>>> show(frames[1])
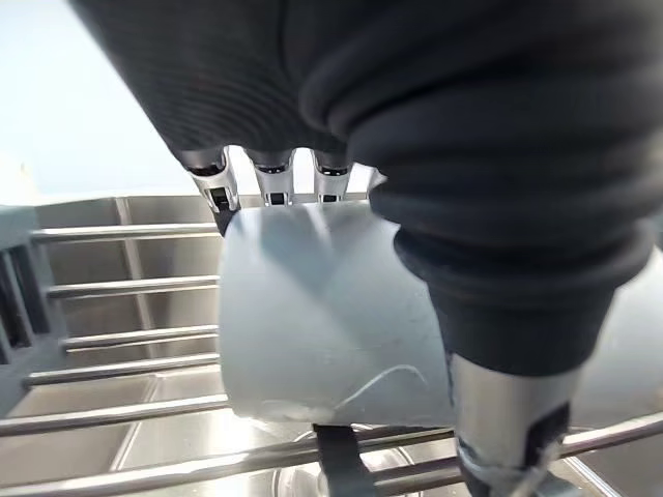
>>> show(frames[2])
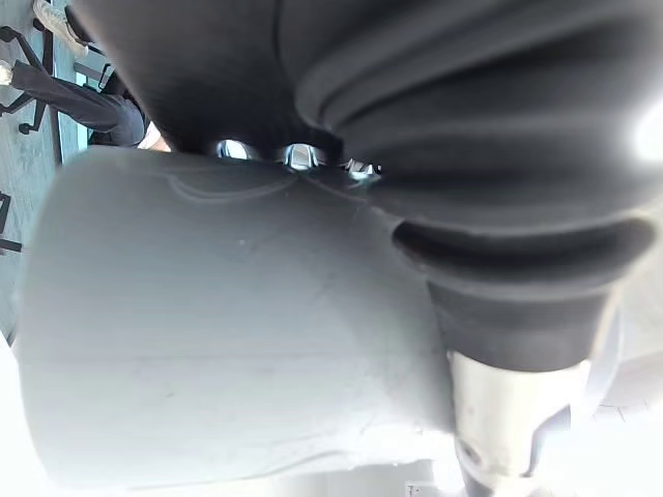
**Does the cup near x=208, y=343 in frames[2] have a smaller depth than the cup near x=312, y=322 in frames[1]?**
Yes.

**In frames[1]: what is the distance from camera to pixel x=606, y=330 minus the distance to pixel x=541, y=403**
3.2 cm.

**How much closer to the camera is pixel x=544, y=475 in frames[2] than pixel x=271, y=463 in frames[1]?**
3.9 cm.

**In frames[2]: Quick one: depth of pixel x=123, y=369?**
6.7 cm.

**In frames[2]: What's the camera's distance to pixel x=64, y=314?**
6.6 cm.

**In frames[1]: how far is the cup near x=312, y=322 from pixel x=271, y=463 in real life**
5.5 cm.

